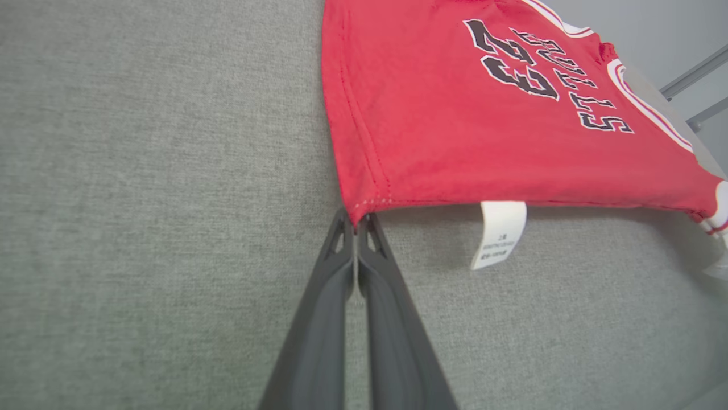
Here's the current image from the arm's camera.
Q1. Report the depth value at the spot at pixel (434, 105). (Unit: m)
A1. 0.185 meters.

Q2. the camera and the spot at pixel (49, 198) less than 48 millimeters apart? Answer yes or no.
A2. No.

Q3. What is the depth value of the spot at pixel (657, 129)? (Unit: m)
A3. 0.276 meters.

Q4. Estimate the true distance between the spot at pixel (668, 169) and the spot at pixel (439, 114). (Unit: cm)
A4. 21.2 centimeters.

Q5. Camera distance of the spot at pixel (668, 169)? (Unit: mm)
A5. 221 millimeters.

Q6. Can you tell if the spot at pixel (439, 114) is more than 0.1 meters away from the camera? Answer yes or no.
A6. Yes.

